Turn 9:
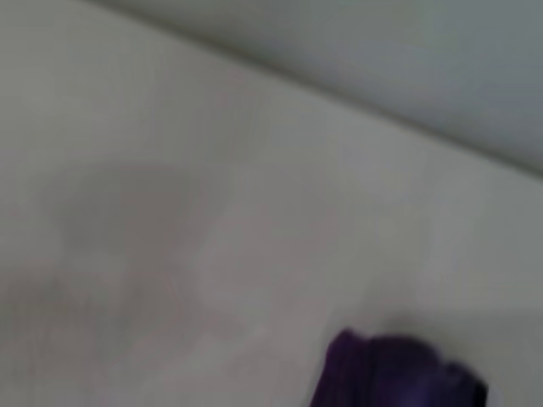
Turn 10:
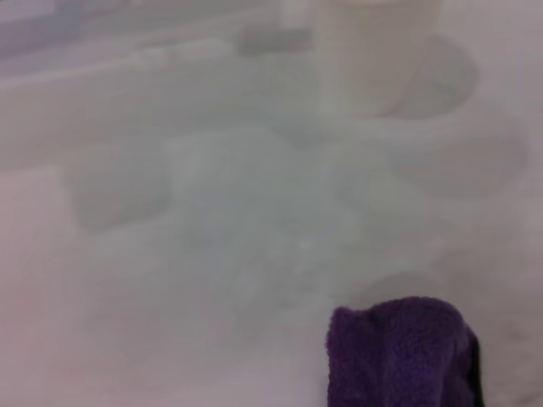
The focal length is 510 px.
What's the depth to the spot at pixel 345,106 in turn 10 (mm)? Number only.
386

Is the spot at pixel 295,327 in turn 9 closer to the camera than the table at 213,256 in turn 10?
Yep

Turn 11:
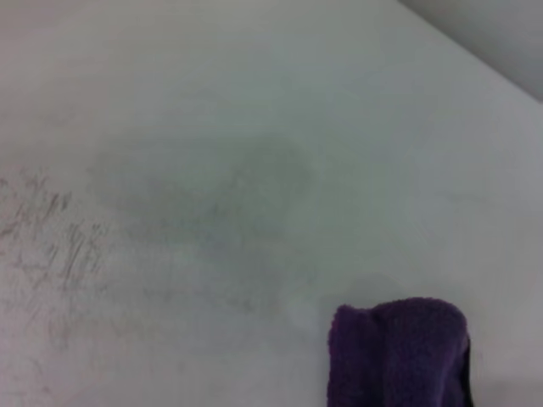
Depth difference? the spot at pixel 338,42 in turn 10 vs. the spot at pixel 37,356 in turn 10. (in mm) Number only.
76

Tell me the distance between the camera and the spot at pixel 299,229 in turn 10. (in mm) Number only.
351

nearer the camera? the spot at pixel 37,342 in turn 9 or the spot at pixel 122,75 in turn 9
spot at pixel 37,342 in turn 9

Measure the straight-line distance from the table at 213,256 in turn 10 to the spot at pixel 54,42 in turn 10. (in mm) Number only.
231

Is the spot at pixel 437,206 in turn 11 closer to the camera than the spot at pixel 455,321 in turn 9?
Yep

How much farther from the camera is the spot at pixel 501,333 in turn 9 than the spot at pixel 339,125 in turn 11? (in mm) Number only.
47

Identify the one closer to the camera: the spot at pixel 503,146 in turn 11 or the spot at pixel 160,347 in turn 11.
spot at pixel 160,347 in turn 11

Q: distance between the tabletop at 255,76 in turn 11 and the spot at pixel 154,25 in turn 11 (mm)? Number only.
63

